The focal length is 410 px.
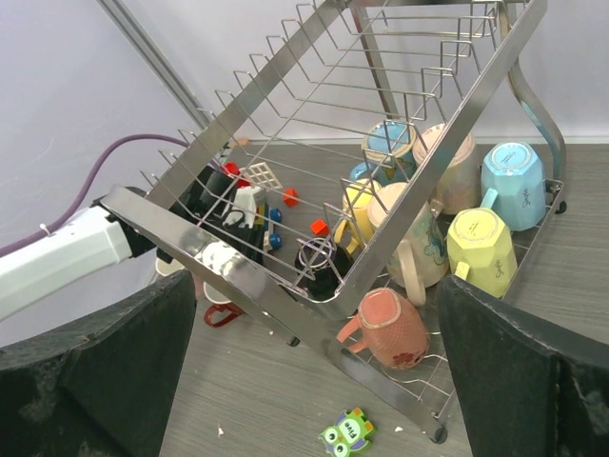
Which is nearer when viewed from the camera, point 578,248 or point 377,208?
point 377,208

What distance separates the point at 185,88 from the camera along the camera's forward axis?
0.99 metres

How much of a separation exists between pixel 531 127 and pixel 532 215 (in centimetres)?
24.8

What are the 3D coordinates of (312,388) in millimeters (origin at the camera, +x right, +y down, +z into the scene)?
(13, 243, 619)

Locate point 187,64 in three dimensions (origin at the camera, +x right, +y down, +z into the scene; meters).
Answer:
(-0.258, -0.365, 0.927)

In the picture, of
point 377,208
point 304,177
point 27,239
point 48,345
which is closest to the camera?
point 48,345

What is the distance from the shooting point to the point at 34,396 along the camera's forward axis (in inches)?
2.70

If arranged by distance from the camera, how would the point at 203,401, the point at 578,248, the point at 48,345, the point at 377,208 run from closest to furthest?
1. the point at 48,345
2. the point at 377,208
3. the point at 578,248
4. the point at 203,401

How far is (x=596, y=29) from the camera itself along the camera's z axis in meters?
0.54

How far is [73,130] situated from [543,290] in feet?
2.85

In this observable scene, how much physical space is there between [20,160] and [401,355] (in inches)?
28.44

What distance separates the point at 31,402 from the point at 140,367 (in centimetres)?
3.9

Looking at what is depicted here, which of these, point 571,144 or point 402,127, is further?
point 571,144

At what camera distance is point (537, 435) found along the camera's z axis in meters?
0.08

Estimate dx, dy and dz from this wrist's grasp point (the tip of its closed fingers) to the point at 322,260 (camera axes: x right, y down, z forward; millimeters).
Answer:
(20, 22, 390)

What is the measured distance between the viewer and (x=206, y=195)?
20.85 inches

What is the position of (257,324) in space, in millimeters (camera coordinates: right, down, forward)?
(-82, 169, 728)

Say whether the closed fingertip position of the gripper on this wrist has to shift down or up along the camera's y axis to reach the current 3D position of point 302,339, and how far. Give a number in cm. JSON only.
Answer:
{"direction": "down", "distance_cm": 6.6}

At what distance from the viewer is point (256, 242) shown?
0.63 m

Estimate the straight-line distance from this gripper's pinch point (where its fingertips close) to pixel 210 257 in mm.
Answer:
128

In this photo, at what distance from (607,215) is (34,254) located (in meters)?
0.73

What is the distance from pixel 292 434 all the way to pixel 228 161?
26.38 inches

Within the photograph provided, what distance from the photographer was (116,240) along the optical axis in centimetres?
45.3

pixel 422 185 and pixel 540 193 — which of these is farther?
pixel 540 193

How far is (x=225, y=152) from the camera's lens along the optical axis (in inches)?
43.22

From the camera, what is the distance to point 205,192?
52.8 centimetres

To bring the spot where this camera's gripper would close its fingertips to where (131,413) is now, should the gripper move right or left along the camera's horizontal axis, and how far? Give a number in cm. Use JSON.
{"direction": "left", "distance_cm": 4.6}
